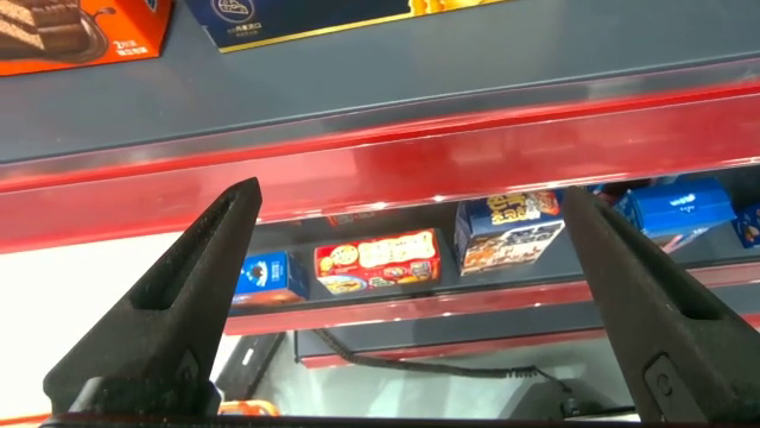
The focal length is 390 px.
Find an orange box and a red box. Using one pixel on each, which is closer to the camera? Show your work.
Orange box: at (62, 35), depth ≈ 16.4 cm
Red box: at (388, 260), depth ≈ 44.7 cm
Comparison: 16.4 < 44.7
Closer to the camera: orange box
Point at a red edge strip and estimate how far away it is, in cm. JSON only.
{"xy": [563, 293], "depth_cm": 51.4}
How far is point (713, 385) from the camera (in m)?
0.07
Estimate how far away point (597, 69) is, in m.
0.15
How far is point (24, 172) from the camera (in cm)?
16.8
